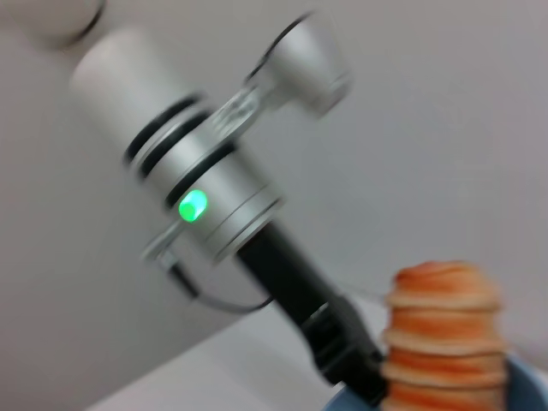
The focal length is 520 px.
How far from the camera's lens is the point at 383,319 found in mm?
697

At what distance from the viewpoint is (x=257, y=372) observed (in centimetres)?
67.6

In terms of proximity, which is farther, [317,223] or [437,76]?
[317,223]

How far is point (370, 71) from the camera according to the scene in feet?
1.90

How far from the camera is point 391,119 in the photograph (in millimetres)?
582

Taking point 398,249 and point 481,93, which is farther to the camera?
point 398,249

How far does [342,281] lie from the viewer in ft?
2.63

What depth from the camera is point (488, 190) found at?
0.51 m

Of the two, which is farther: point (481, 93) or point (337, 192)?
point (337, 192)

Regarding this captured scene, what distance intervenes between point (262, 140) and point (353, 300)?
287 millimetres

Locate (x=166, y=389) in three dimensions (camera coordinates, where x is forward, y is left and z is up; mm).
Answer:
(707, 153, -247)

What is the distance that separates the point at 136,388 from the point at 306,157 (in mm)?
406

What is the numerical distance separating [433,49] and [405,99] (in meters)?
0.07

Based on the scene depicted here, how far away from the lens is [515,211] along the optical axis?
19.44 inches

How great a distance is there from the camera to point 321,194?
2.474 feet

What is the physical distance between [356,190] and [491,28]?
0.933ft

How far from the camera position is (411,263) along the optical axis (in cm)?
65.3

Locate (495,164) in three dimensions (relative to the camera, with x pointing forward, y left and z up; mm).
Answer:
(491, -202, 39)

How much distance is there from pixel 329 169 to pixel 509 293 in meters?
0.28

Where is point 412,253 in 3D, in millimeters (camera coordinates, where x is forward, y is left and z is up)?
(644, -164, -59)

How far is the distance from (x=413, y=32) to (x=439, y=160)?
13.2 cm
